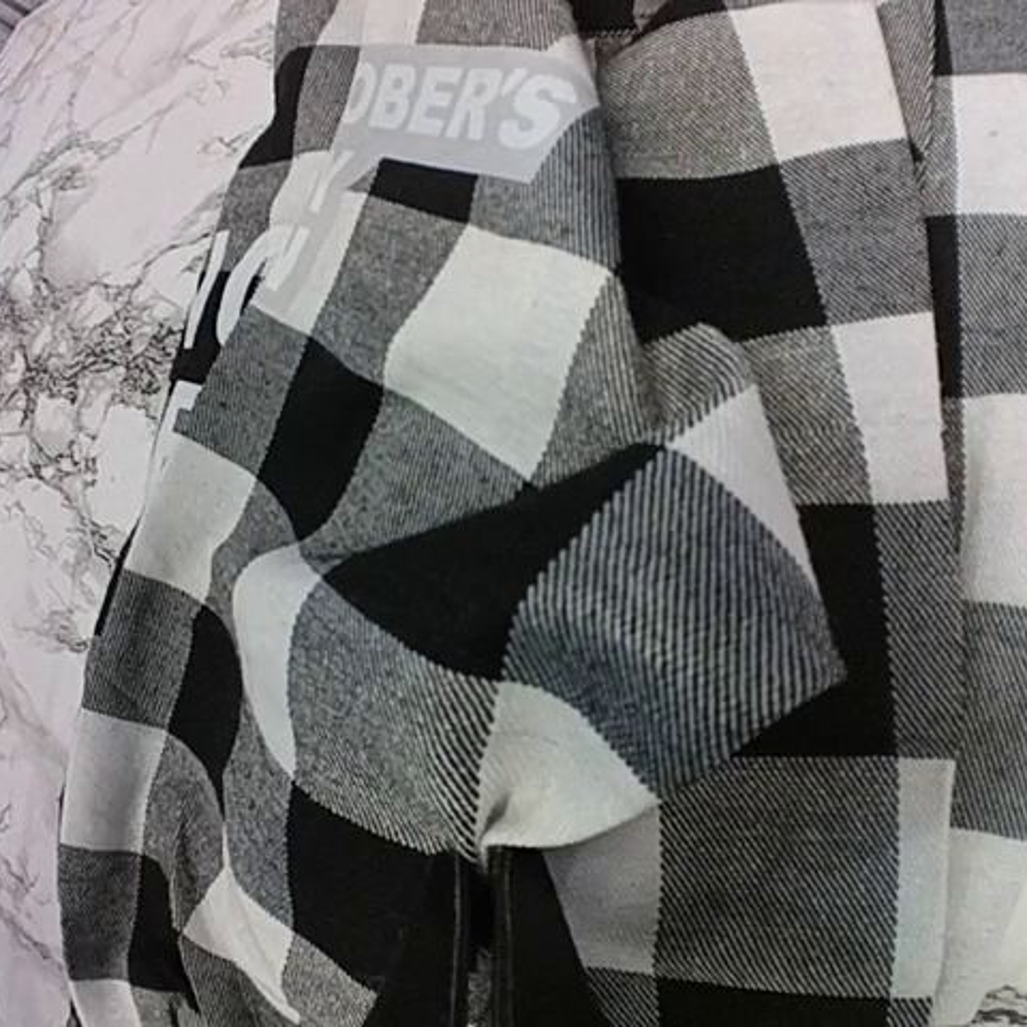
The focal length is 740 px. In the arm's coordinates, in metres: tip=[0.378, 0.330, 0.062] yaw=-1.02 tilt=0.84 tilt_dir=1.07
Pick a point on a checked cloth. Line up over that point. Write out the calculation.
Checked cloth: pixel (583, 653)
Where the gripper would land: (583, 821)
Error right in the image ≈ 0.019 m
Error up in the image ≈ 0.032 m
Image right, in the arm's axes = (cos(yaw), sin(yaw)) = (cos(-1.02), sin(-1.02)) = (0.523, -0.852)
Image up, in the arm's axes = (-sin(yaw), cos(yaw)) = (0.852, 0.523)
Move = error right × image right + error up × image up = 0.019 × (0.523, -0.852) + 0.032 × (0.852, 0.523) = (0.037, 0.001) m
New position = tip + move = (0.378, 0.330) + (0.037, 0.001) = (0.415, 0.331) m
Distance to move = √(0.037² + 0.001²) = 0.037 m
Lined up already (within 0.02 m)? 0.037 ≥ 0.02, so no
